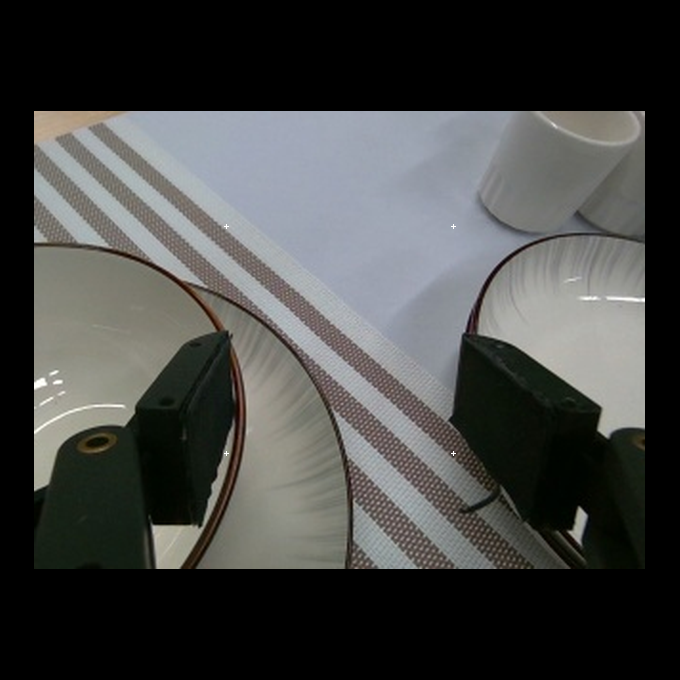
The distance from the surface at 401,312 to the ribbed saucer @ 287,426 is 9.6 cm.
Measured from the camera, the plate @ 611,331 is 22.4 cm away.
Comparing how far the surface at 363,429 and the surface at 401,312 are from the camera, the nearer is the surface at 363,429.
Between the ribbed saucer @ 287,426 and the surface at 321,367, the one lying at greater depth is the surface at 321,367.
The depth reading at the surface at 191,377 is 7.8 cm.
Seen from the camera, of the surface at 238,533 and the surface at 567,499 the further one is the surface at 238,533.
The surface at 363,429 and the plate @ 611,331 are 14.2 cm apart.
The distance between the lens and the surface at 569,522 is 7.6 cm.
